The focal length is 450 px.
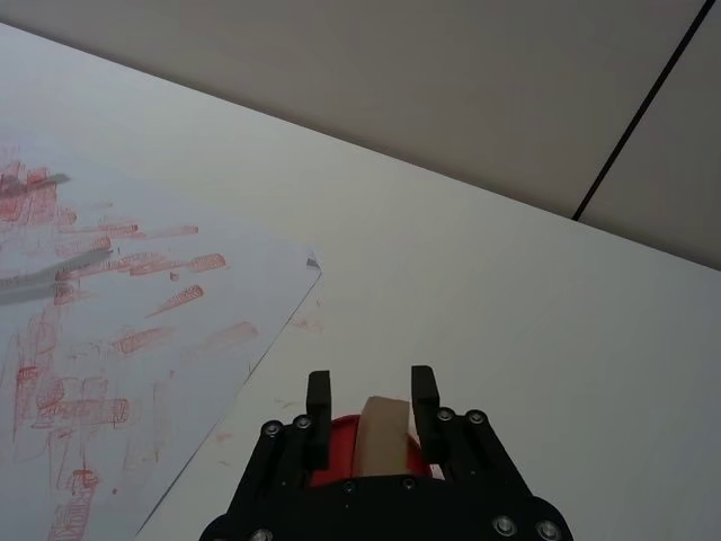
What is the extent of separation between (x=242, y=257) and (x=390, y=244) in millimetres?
100

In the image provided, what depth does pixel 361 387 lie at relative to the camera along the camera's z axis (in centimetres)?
23.9

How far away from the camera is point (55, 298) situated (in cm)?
25.3

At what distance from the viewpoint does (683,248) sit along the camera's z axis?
1.089 ft

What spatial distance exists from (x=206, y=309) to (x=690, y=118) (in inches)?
12.46

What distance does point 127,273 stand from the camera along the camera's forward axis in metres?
0.271

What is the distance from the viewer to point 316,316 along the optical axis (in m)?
0.266

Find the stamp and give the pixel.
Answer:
(383,433)

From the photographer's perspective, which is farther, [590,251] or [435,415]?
[590,251]

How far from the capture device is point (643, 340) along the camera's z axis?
0.277 metres

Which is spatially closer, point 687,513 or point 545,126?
point 687,513

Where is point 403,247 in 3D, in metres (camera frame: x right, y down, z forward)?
(0.031, -0.016, 0.309)

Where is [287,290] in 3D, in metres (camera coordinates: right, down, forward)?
(-0.044, 0.012, 0.277)

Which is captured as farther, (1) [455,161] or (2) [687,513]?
(1) [455,161]

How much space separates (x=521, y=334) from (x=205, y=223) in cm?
22.0

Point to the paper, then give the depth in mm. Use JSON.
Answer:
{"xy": [100, 339], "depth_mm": 240}

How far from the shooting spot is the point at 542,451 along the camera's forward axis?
0.742ft

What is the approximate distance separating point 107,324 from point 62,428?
0.059 m

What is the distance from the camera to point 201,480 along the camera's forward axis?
201 millimetres
